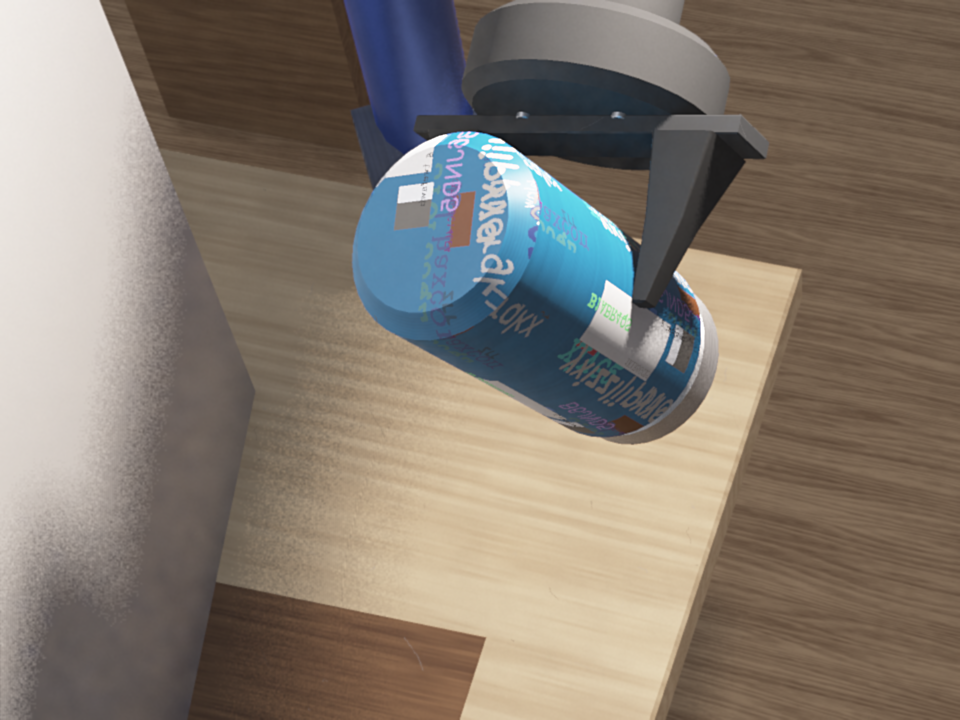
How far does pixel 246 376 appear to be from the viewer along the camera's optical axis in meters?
1.01

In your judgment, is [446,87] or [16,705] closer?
[16,705]

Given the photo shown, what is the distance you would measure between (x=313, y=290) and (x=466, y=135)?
542 millimetres

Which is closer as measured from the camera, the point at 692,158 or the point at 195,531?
the point at 692,158

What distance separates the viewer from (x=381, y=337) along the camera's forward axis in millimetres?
1038

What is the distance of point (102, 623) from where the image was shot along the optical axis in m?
0.81

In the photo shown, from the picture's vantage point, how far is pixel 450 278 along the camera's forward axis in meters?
0.51

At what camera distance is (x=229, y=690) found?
92.3 centimetres

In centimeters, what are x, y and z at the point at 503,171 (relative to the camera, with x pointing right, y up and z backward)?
(0.6, 5.1, -51.5)

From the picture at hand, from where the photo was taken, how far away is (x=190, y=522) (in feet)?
3.02

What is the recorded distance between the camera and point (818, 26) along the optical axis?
7.958 ft

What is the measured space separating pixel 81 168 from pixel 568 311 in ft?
1.05

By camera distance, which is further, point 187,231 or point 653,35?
point 187,231

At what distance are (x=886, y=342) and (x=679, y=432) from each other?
120.4cm

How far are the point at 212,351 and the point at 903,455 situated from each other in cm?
123.7

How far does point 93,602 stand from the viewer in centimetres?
79.6

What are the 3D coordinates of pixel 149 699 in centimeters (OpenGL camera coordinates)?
(-15.0, -15.4, -86.4)
